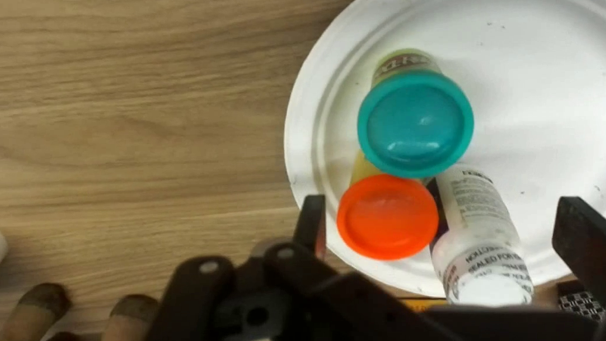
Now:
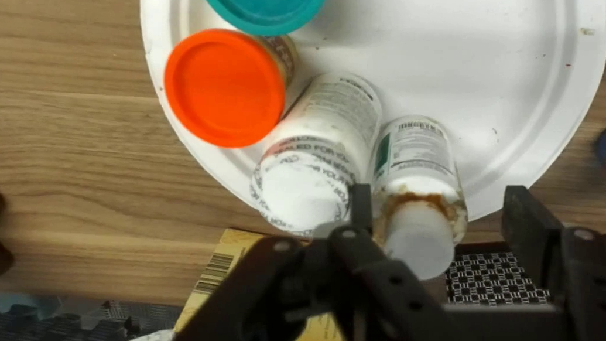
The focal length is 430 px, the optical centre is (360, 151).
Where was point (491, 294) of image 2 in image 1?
out of view
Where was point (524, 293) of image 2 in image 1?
out of view
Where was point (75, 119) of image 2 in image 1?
[220, 233]
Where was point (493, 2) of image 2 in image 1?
[589, 89]
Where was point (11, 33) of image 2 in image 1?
[162, 177]
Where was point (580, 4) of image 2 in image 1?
out of view
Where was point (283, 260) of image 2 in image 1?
on the gripper
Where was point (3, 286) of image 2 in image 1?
out of view
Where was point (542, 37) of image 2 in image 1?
out of view
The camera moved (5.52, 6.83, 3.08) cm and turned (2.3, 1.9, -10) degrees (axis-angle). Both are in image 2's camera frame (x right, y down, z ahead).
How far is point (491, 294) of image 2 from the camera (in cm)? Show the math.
In image 1: out of view, so can't triangulate
Depth: about 23.5 cm
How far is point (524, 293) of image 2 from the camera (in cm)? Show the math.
In image 1: out of view, so can't triangulate
Depth: about 23.2 cm
